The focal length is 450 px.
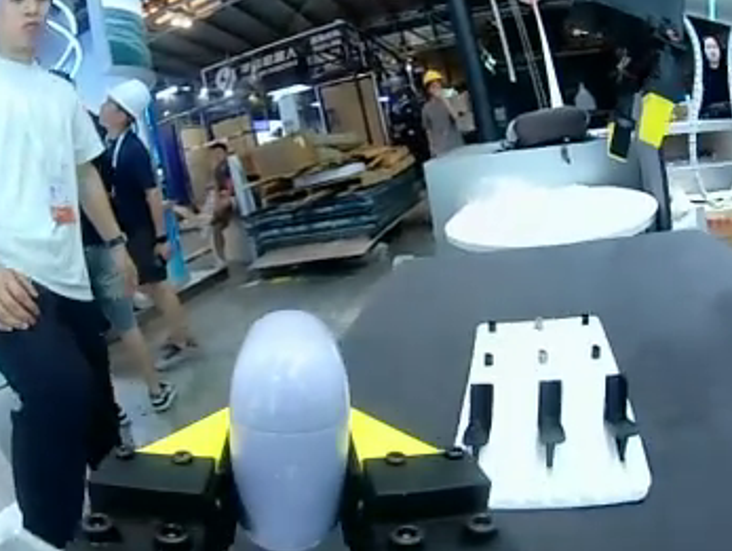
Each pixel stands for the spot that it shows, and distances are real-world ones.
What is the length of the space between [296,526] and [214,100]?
600.8 centimetres

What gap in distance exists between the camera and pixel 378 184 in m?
3.23

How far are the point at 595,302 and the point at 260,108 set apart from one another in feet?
17.45

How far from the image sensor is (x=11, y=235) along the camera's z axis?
0.67m

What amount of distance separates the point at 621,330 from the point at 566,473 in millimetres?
255

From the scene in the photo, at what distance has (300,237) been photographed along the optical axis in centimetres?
331.5

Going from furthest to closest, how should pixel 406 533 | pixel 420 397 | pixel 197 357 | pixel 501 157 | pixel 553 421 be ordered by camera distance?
pixel 197 357 → pixel 501 157 → pixel 420 397 → pixel 553 421 → pixel 406 533

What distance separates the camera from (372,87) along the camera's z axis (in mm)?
5059

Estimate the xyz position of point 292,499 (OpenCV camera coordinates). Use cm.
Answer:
(-1.4, 4.7, 8.4)

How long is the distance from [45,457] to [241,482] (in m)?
0.84

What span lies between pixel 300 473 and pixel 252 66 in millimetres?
5975

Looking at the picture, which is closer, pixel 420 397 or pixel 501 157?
pixel 420 397

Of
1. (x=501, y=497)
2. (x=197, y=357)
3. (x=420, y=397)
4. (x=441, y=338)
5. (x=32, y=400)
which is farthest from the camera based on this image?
(x=197, y=357)

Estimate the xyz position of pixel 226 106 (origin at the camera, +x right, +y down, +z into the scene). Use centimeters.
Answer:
(-175.9, -219.1, 525.4)

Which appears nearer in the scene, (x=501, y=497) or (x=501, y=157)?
(x=501, y=497)

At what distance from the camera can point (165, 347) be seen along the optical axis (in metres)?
2.31

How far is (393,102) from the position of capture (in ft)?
17.42

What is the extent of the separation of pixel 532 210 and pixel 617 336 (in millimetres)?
824

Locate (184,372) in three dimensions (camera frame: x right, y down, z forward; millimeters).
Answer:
(-858, 482, 1981)

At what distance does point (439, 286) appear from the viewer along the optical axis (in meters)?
0.74

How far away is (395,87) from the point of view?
5309mm

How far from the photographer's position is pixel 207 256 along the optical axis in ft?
12.93

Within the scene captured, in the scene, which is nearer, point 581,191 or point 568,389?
point 568,389
